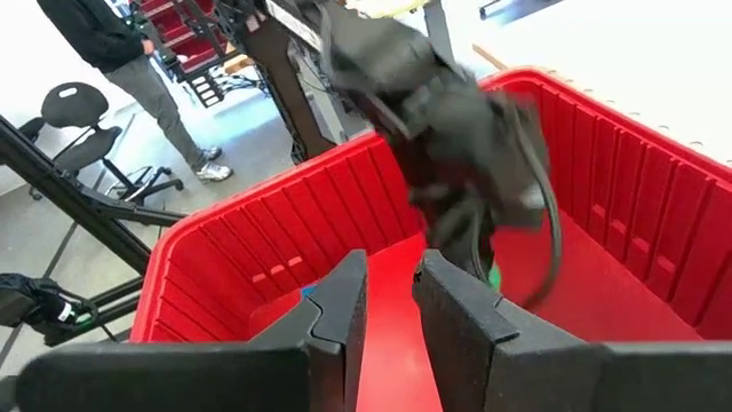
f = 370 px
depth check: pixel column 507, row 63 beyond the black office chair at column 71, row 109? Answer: Nope
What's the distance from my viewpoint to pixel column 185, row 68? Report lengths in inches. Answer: About 85.6 in
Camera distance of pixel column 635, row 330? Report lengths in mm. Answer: About 385 mm
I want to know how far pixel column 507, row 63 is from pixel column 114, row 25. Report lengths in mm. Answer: About 2186 mm
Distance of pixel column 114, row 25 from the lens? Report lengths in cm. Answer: About 204.1 cm
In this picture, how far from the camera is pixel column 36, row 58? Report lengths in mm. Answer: About 3257 mm
